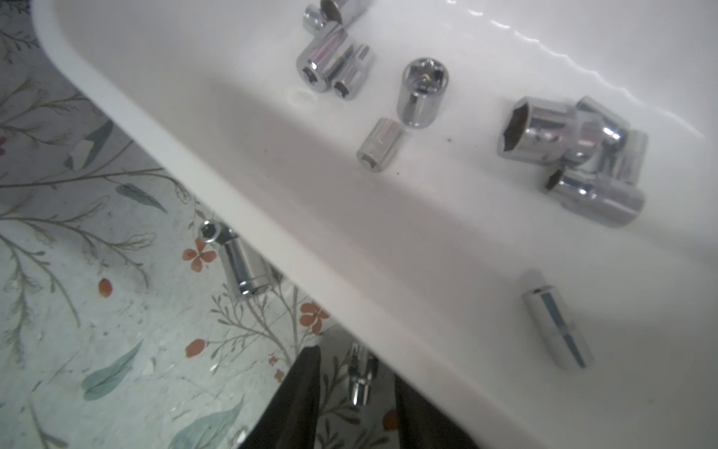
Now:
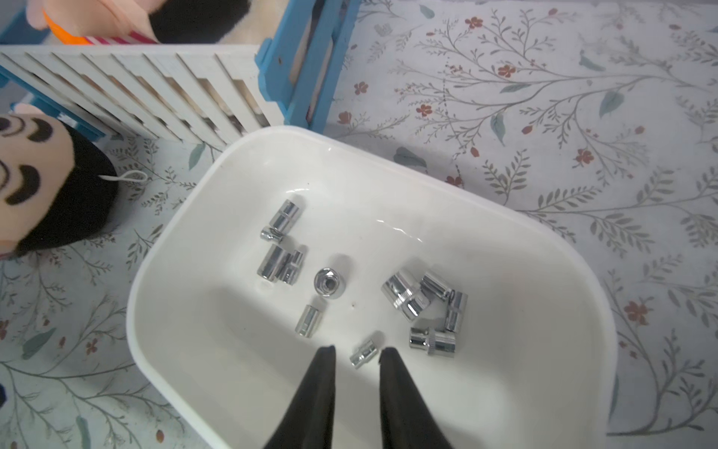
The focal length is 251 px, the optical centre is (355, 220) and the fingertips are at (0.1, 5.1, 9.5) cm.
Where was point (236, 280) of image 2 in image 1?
[256, 82]
